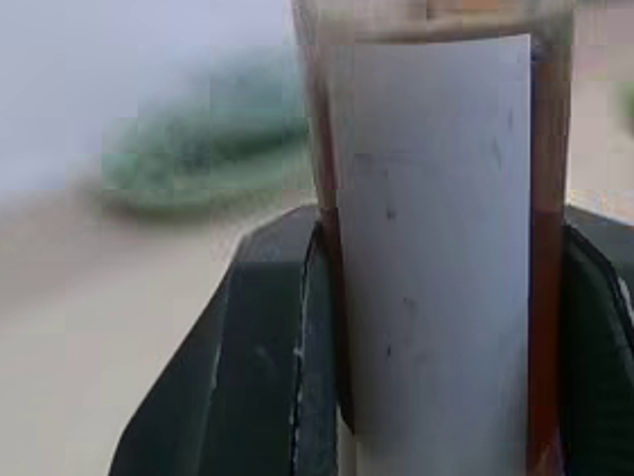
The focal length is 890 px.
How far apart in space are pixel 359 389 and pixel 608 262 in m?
0.026

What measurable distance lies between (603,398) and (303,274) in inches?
1.08

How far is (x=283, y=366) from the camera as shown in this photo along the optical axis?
0.069m

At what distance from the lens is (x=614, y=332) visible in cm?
7.1

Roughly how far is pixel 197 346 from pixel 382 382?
2.0 cm

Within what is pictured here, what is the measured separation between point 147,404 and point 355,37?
3.3 cm

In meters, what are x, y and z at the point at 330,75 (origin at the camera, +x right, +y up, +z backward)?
(0.001, 0.014, -0.077)

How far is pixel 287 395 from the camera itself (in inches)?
2.60

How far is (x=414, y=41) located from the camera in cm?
7.1

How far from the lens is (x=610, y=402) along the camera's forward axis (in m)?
0.071

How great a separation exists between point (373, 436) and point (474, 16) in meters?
0.042

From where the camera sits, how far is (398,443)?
8.6 cm

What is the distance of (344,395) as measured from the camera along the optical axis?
0.090 m

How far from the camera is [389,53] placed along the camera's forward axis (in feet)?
0.235

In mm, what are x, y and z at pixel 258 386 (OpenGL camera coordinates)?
(-4, -11, -67)

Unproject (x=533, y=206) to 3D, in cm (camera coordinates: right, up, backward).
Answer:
(1.9, 0.3, -7.8)

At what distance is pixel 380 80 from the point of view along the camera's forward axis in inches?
2.88
